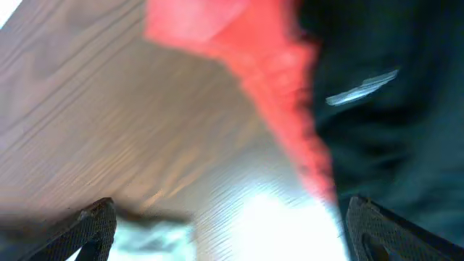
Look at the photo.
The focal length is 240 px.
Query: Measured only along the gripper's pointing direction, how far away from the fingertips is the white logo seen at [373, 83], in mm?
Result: 151 mm
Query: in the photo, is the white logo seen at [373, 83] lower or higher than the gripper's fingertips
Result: higher
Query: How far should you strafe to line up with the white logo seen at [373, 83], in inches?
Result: 5.4 in right
